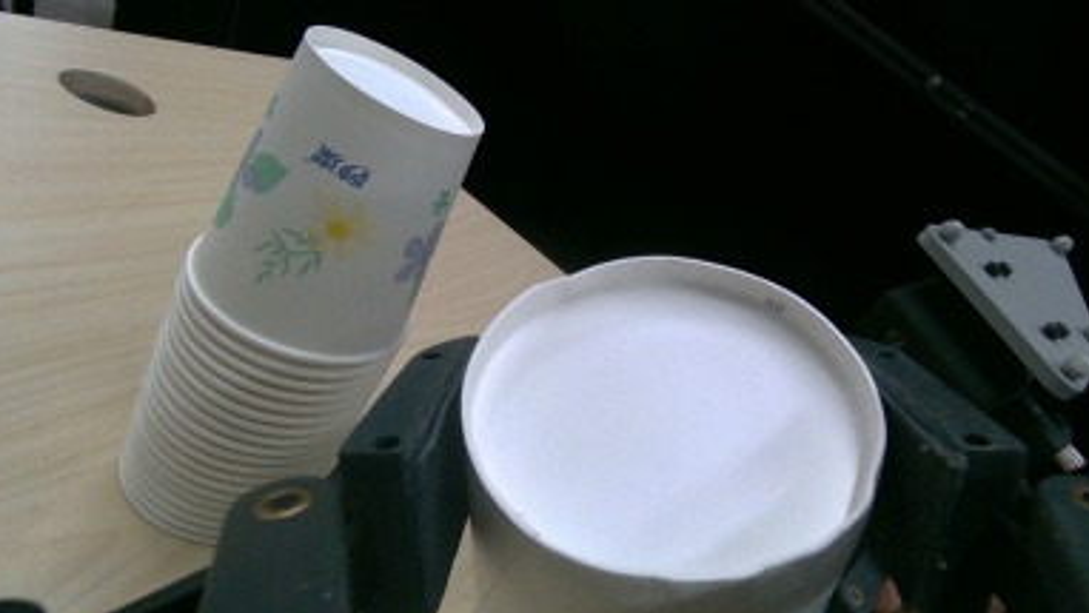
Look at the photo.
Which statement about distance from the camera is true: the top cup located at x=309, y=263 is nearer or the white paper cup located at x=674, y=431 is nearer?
the white paper cup is nearer
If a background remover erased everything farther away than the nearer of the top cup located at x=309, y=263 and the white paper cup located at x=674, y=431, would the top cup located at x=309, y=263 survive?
no
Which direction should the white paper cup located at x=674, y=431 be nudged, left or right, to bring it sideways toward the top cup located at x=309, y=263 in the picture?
left
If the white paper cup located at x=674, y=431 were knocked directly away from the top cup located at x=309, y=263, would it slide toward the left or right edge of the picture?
right
